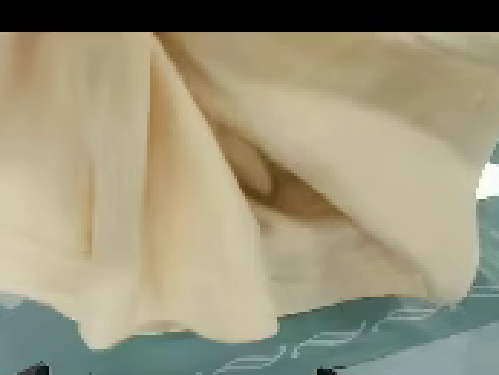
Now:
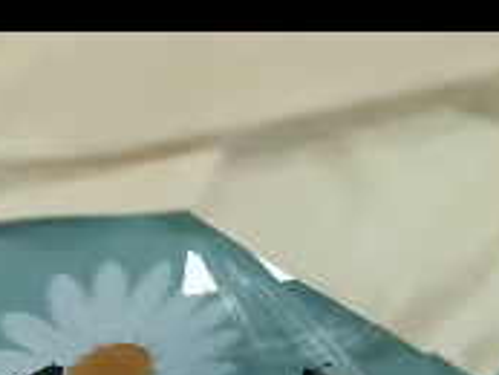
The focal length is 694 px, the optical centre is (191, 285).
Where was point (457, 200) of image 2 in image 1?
out of view
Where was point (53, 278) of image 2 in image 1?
out of view
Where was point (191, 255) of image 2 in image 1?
out of view
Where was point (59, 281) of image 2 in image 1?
out of view
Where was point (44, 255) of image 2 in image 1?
out of view
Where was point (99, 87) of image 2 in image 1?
out of view
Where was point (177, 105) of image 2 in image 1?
out of view
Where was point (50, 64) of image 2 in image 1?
out of view
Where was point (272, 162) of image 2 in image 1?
out of view
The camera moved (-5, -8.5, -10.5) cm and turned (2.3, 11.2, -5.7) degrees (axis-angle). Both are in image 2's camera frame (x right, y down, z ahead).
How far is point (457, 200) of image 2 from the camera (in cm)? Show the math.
Same point in image 1: out of view, so can't triangulate
Depth ~ 30.7 cm
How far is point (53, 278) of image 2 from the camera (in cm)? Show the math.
Same point in image 1: out of view, so can't triangulate
Depth ~ 25.6 cm
